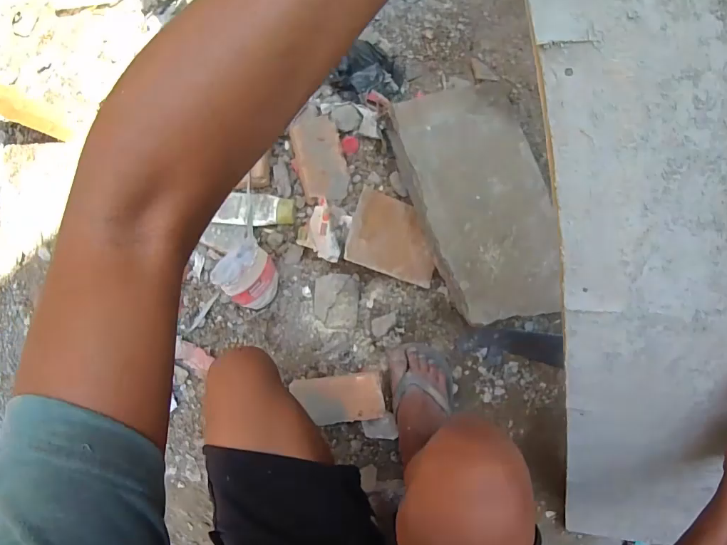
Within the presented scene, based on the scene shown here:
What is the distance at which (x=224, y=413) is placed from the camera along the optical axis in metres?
0.488

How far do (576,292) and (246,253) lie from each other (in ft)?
1.729

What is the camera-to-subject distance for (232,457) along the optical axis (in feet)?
1.585

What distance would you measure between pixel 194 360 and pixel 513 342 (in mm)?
574

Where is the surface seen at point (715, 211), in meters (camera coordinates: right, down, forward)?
(0.242, -0.046, 0.232)

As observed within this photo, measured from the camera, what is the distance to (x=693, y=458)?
15.50 inches

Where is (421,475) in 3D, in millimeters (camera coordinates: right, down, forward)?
(38, 150, 298)

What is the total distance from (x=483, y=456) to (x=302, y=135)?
0.572m

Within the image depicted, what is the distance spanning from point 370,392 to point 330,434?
0.130m

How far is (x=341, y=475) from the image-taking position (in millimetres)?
527

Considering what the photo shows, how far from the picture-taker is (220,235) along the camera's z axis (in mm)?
713

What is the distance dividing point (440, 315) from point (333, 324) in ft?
0.598

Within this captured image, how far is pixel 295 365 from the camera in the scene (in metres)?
0.743

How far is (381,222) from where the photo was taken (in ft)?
2.324

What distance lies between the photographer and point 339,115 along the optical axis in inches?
28.10

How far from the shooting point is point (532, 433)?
0.721m

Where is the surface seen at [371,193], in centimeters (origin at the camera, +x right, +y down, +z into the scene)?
(1.1, -12.8, 70.7)

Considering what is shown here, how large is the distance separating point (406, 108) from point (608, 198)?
0.462 meters

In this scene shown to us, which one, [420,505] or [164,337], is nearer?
[164,337]
